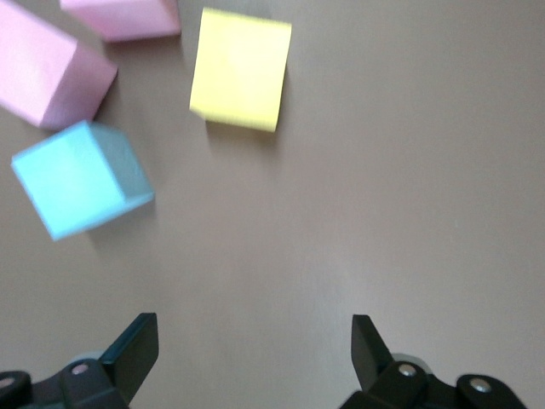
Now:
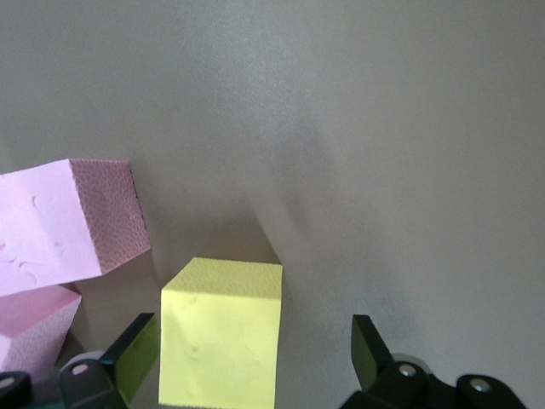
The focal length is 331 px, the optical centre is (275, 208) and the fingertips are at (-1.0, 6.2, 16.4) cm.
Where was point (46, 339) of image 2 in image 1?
[91, 83]
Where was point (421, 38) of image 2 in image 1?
out of view
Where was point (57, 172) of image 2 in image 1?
out of view
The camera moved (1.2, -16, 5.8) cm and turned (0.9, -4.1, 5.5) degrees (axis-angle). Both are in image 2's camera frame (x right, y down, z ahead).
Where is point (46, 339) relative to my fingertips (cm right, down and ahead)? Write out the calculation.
Match in image 1: (91, 83)
Lens distortion: small
With the camera's turn undone = (91, 83) rotated by (-0.9, 4.1, -5.5) degrees = (111, 110)
Shift in y = 110 - 339 = -229 px
Pixels from centre = 110 - 208 = -98 px
Depth = (focal length * move down - pixels from centre * move ahead) / shift = (331 * (-16) - (-98) * 5.8) / (-229) = (-5296 - (-568.4)) / (-229) = -4727.6 / (-229) = 20.6 cm
Right of the camera: about -14.4 cm
Down from the camera: about 8.3 cm
Offset = (right, down, depth) - fingertips = (-14.4, 8.3, 20.6) - (-1.0, 6.2, 16.4) = (-13.4, 2.1, 4.2) cm
Between the fingers? no
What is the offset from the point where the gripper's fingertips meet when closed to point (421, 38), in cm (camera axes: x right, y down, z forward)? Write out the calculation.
Match in image 1: out of view, so can't triangulate
Depth by eye: about 20.0 cm
Right of the camera = (x - centre x) * depth / focal length = (421 - 275) * 20.0 / 331 = 8.8 cm
Down from the camera = (y - centre y) * depth / focal length = (38 - 208) * 20.0 / 331 = -10.3 cm
Offset = (right, down, depth) - fingertips = (8.8, -10.3, 20.0) - (-1.0, 6.2, 16.4) = (9.8, -16.5, 3.6) cm
Between the fingers? no
